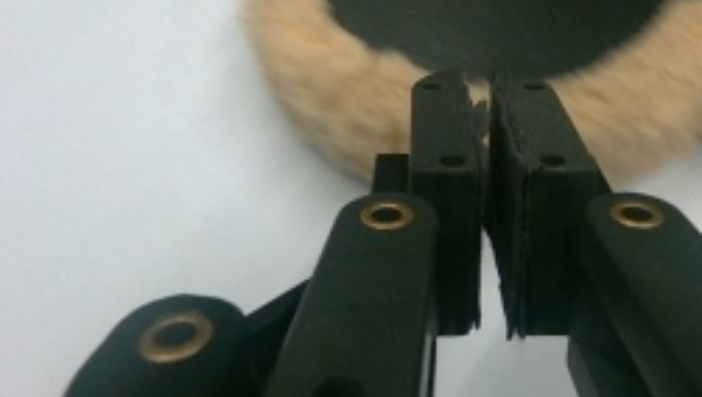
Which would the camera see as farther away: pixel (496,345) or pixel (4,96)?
pixel (4,96)
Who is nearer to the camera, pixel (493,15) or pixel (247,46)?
pixel (493,15)
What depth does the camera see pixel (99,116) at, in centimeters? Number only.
18.0
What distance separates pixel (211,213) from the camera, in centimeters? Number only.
15.8
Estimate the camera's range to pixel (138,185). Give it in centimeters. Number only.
16.5
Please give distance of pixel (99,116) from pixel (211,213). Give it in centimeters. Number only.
5.0
